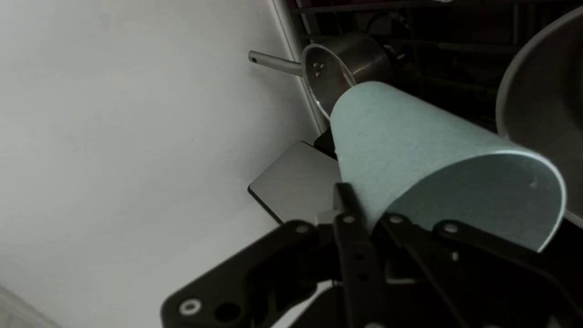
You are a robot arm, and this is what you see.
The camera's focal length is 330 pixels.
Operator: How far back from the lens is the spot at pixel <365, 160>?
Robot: That's 6.1 inches.
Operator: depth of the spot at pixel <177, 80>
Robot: The spot at pixel <177, 80> sits about 24.3 inches away.
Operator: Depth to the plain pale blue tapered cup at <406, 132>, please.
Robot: Looks like 5.8 inches.
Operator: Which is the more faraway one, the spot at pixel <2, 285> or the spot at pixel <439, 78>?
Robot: Looks like the spot at pixel <2, 285>.
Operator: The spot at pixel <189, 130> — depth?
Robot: Close to 26.0 inches.
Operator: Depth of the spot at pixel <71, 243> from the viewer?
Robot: Somewhere near 24.4 inches.
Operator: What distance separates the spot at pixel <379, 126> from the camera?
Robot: About 6.5 inches from the camera.
